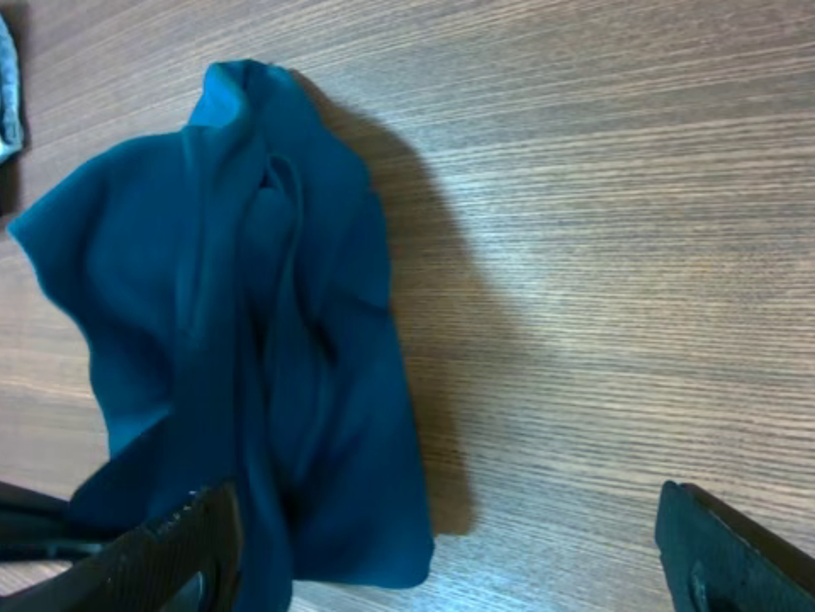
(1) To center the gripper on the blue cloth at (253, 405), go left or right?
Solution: left
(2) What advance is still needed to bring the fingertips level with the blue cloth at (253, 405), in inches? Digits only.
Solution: 4.4
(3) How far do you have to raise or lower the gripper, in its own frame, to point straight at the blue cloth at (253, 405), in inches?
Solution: 2.3 down
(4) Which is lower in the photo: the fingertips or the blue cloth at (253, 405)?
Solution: the fingertips
